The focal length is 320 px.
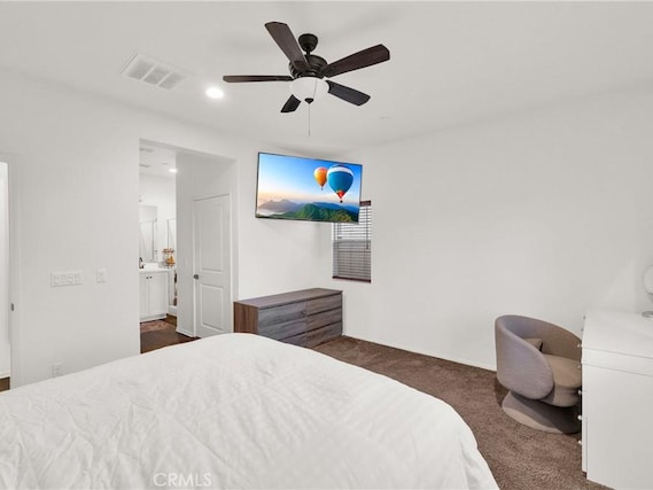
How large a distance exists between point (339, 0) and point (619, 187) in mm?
2839

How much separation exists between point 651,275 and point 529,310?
3.14 feet

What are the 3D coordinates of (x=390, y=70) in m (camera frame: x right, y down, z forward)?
(0.49, -1.35, 2.47)

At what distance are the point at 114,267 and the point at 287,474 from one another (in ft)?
8.92

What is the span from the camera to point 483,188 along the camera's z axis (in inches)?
139

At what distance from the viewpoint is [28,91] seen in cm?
247

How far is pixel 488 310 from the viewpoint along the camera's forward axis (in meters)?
3.50

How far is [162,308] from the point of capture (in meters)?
5.64

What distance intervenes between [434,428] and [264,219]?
11.4 ft

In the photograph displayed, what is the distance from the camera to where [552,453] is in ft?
7.03

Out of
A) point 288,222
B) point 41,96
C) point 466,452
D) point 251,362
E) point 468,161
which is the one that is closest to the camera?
point 466,452

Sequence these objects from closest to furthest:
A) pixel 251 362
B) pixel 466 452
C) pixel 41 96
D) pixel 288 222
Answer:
pixel 466 452 < pixel 251 362 < pixel 41 96 < pixel 288 222

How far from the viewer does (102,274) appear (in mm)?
2844

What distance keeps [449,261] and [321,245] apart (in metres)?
2.00

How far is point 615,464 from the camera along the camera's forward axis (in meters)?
1.83

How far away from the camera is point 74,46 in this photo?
212cm

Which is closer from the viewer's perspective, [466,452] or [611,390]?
[466,452]

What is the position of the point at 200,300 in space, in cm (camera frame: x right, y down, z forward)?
(-182, 79, 455)

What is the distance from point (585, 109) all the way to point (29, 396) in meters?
4.44

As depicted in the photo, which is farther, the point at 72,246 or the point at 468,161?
the point at 468,161

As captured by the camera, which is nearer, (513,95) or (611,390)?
(611,390)

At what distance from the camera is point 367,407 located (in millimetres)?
1318

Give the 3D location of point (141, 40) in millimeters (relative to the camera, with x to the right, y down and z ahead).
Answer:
(-1206, -1331, 2064)
